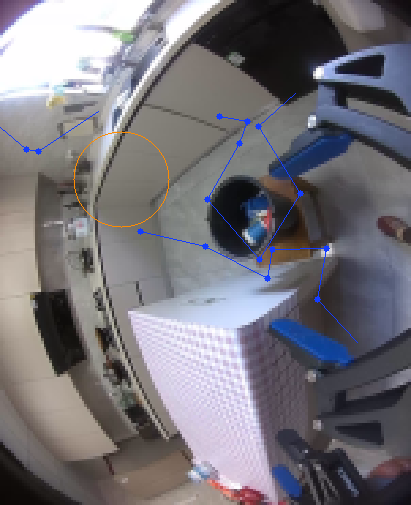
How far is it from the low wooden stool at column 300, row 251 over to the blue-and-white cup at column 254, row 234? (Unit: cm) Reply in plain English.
In the real scene, the low wooden stool at column 300, row 251 and the blue-and-white cup at column 254, row 234 are separated by 19.7 centimetres, point to point.
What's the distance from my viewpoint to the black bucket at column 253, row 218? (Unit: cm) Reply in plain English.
The camera's distance to the black bucket at column 253, row 218 comes out to 67.0 centimetres.
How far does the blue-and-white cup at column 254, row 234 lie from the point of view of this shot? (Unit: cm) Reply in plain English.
The camera's distance to the blue-and-white cup at column 254, row 234 comes out to 61.8 centimetres.
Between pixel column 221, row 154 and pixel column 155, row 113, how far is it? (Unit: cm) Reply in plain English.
The direct distance between pixel column 155, row 113 and pixel column 221, row 154 works out to 68.3 centimetres.
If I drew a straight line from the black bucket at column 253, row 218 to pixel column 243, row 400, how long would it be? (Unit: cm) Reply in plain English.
The black bucket at column 253, row 218 and pixel column 243, row 400 are 56.4 centimetres apart.
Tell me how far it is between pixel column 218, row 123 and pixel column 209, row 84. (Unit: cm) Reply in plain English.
The 3D distance between pixel column 218, row 123 and pixel column 209, row 84 comes to 37.5 centimetres.
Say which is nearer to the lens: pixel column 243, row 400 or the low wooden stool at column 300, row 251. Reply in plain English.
The nearer to the camera, of pixel column 243, row 400 and the low wooden stool at column 300, row 251, is pixel column 243, row 400.
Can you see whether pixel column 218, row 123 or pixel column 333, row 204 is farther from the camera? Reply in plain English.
Comparing pixel column 218, row 123 with pixel column 333, row 204, the object at greater depth is pixel column 218, row 123.
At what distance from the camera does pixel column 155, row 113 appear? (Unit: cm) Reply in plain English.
Relative to the camera, pixel column 155, row 113 sits at a depth of 84.7 centimetres.
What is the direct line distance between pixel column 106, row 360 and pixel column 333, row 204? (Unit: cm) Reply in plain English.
The direct distance between pixel column 106, row 360 and pixel column 333, row 204 works out to 280.4 centimetres.
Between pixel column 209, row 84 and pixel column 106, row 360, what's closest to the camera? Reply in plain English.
Between pixel column 209, row 84 and pixel column 106, row 360, the one closer to the camera is pixel column 209, row 84.
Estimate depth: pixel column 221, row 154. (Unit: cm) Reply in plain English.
The distance from the camera to pixel column 221, row 154 is 141.7 centimetres.
